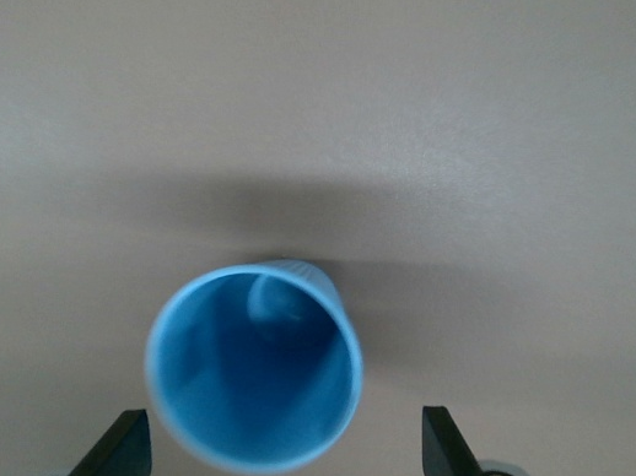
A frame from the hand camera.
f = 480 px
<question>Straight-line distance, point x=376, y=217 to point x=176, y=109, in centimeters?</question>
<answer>13.2 centimeters.</answer>
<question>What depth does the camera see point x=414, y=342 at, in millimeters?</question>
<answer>280 millimeters.</answer>
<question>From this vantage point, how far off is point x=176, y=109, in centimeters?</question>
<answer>27.7 centimeters.</answer>
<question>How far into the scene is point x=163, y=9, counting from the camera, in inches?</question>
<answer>10.7 inches.</answer>
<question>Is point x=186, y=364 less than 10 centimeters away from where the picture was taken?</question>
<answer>No.</answer>
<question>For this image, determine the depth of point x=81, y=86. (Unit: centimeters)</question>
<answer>28.1 centimeters.</answer>
